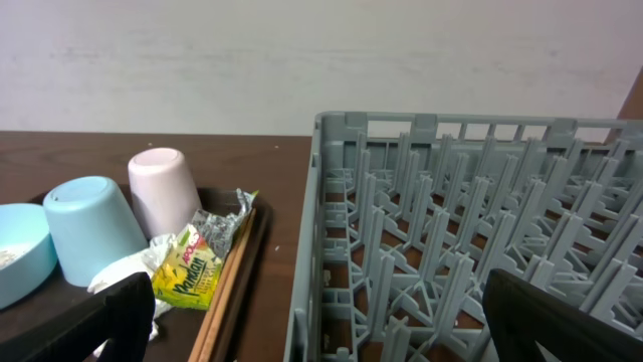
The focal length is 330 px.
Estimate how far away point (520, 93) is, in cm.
57.0
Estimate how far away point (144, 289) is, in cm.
9.1
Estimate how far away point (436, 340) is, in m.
0.250
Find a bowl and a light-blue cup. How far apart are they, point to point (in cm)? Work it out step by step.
Bowl: pixel (27, 251), depth ~ 27.4 cm
Light-blue cup: pixel (96, 234), depth ~ 28.2 cm
Difference in the image plane ~ 5.5 cm
Depth difference = 28.2 - 27.4 = 0.8 cm
Straight-line distance = sqrt(difference in the image plane**2 + depth difference**2) = sqrt(5.5**2 + 0.8**2) = 5.6 cm
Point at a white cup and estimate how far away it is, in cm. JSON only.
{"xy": [166, 202], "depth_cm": 33.6}
